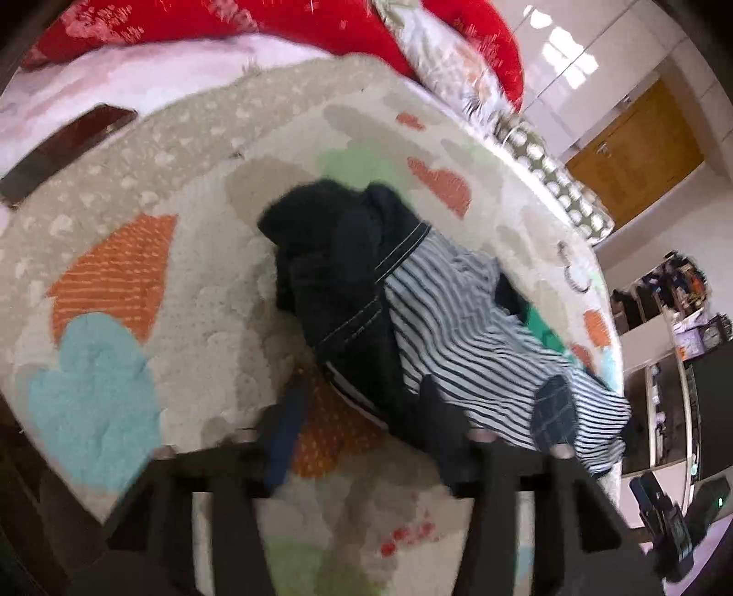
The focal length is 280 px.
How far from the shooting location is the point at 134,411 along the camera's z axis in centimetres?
8.9

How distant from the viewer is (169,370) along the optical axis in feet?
0.344

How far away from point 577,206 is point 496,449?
2.417 feet

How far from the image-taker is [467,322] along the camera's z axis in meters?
0.172

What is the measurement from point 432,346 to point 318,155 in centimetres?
18.4

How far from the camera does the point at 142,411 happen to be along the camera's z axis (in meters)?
0.091

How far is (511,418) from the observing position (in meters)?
0.170

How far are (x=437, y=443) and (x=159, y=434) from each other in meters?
0.115

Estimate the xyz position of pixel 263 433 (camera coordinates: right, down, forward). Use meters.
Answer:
(-0.032, 0.040, 0.078)

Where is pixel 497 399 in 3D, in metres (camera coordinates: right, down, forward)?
(0.091, 0.062, 0.170)

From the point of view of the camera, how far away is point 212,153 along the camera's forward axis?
6.63 inches

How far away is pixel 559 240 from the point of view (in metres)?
0.403

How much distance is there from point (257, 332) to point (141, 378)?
0.210ft

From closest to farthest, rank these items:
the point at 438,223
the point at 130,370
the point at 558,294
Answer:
the point at 130,370 < the point at 438,223 < the point at 558,294

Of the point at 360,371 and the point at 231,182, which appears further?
the point at 231,182

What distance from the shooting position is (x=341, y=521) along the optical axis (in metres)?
0.109
